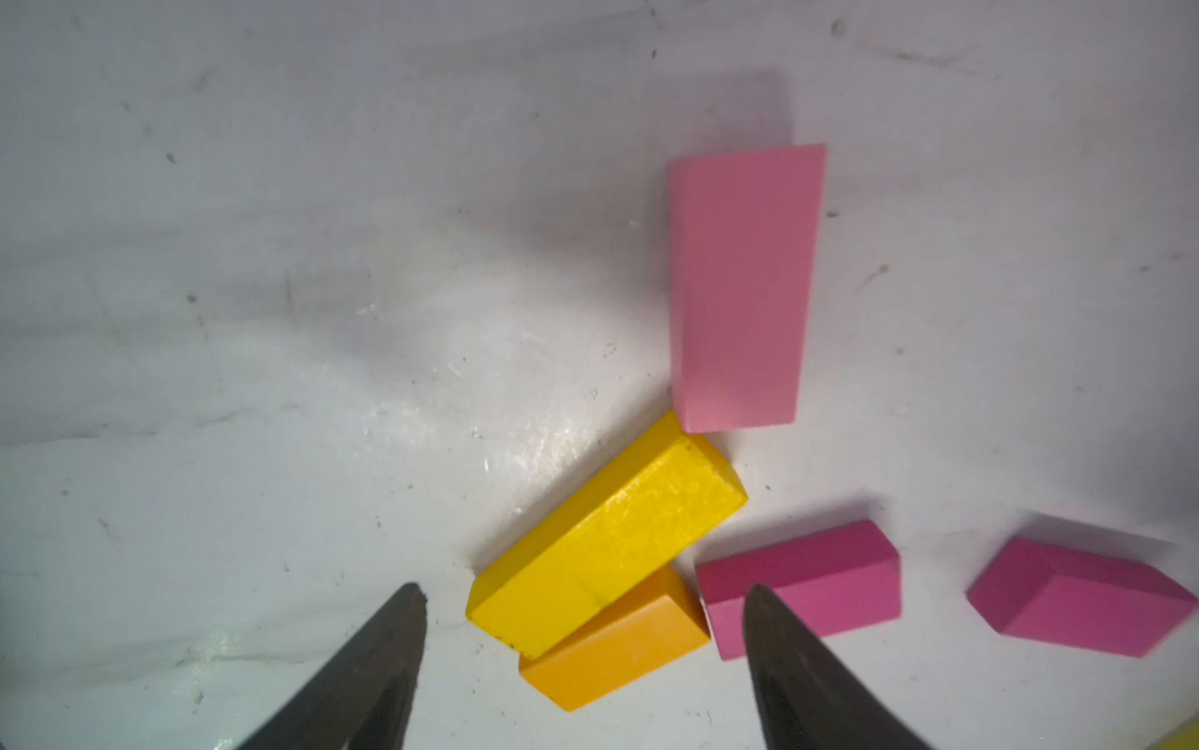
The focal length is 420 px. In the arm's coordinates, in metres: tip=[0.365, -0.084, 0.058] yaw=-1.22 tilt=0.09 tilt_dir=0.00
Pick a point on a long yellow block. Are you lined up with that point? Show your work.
Long yellow block: at (668, 488)
Spot straight below the gripper: (587, 526)
Offset right in the image ≈ 0.022 m
Offset up in the image ≈ 0.012 m
Image right, in the arm's axes = (cos(yaw), sin(yaw)) = (cos(-1.22), sin(-1.22)) = (0.344, -0.939)
Image up, in the arm's axes = (-sin(yaw), cos(yaw)) = (0.939, 0.344)
Move = offset right · image right + offset up · image up = 0.022 · (0.344, -0.939) + 0.012 · (0.939, 0.344) = (0.019, -0.017) m
New position = tip + move = (0.365, -0.084) + (0.019, -0.017) = (0.384, -0.101) m
Distance to move = √(0.019² + (-0.017)²) = 0.025 m
Lined up (within 0.02 m)? 0.025 ≥ 0.02, so no
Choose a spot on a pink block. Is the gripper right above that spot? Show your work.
Pink block: at (743, 199)
Spot straight below the gripper: (587, 526)
Offset right in the image ≈ 0.033 m
Offset up in the image ≈ 0.081 m
Image right, in the arm's axes = (cos(yaw), sin(yaw)) = (cos(-1.22), sin(-1.22)) = (0.344, -0.939)
Image up, in the arm's axes = (-sin(yaw), cos(yaw)) = (0.939, 0.344)
Move = offset right · image right + offset up · image up = 0.033 · (0.344, -0.939) + 0.081 · (0.939, 0.344) = (0.087, -0.003) m
New position = tip + move = (0.365, -0.084) + (0.087, -0.003) = (0.452, -0.087) m
Distance to move = √(0.087² + (-0.003)²) = 0.087 m
Lined up (within 0.02 m)? 0.087 ≥ 0.02, so no
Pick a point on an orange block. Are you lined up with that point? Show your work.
Orange block: at (651, 626)
Spot straight below the gripper: (587, 526)
Offset right in the image ≈ 0.020 m
Offset up in the image ≈ -0.038 m
Image right, in the arm's axes = (cos(yaw), sin(yaw)) = (cos(-1.22), sin(-1.22)) = (0.344, -0.939)
Image up, in the arm's axes = (-sin(yaw), cos(yaw)) = (0.939, 0.344)
Move = offset right · image right + offset up · image up = 0.020 · (0.344, -0.939) + (-0.038) · (0.939, 0.344) = (-0.029, -0.032) m
New position = tip + move = (0.365, -0.084) + (-0.029, -0.032) = (0.336, -0.116) m
Distance to move = √((-0.029)² + (-0.032)²) = 0.043 m
Lined up (within 0.02 m)? 0.043 ≥ 0.02, so no
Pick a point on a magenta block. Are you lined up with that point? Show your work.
Magenta block: at (1055, 595)
Spot straight below the gripper: (587, 526)
Offset right in the image ≈ 0.147 m
Offset up in the image ≈ -0.029 m
Image right, in the arm's axes = (cos(yaw), sin(yaw)) = (cos(-1.22), sin(-1.22)) = (0.344, -0.939)
Image up, in the arm's axes = (-sin(yaw), cos(yaw)) = (0.939, 0.344)
Move = offset right · image right + offset up · image up = 0.147 · (0.344, -0.939) + (-0.029) · (0.939, 0.344) = (0.023, -0.148) m
New position = tip + move = (0.365, -0.084) + (0.023, -0.148) = (0.388, -0.232) m
Distance to move = √(0.023² + (-0.148)²) = 0.150 m
Lined up (within 0.02 m)? 0.150 ≥ 0.02, so no
